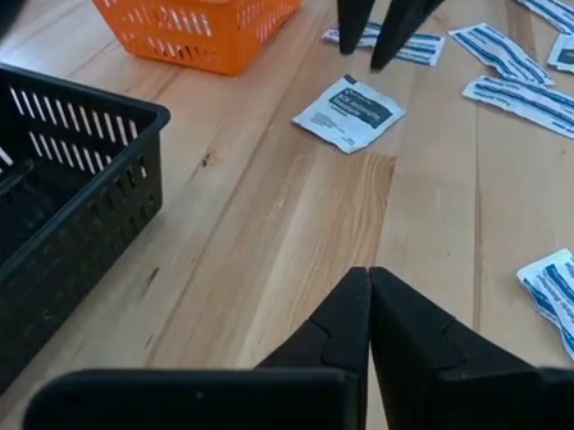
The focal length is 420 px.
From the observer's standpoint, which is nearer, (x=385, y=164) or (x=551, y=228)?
(x=551, y=228)

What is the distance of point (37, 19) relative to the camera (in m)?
0.368

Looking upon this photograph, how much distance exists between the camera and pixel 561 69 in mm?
279

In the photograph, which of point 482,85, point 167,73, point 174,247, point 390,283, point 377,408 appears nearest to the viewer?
point 390,283

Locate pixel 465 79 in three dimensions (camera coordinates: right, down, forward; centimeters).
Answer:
(12.5, -9.5, 27.9)

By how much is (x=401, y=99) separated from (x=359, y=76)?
0.038 m

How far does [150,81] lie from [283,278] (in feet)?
0.618

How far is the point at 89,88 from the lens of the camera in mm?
193

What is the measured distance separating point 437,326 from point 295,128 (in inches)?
7.85

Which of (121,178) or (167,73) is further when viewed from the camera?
(167,73)

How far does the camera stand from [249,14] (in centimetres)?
27.0

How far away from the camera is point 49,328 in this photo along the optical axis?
169mm

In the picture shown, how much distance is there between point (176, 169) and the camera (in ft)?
0.778

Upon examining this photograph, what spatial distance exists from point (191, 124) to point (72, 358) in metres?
0.147

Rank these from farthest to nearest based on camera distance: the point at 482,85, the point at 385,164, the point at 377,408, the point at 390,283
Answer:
1. the point at 482,85
2. the point at 385,164
3. the point at 377,408
4. the point at 390,283

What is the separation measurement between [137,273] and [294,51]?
8.04 inches

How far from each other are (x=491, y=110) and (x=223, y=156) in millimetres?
171

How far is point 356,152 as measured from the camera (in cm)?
23.7

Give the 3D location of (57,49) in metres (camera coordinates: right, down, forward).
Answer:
(-0.174, -0.126, 0.334)

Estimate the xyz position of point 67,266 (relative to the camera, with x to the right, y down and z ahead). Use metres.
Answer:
(-0.080, 0.019, 0.161)

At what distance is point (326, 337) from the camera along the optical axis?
0.220 feet

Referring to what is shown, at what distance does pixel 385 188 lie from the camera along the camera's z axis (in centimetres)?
21.7

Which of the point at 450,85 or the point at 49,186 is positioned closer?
the point at 49,186
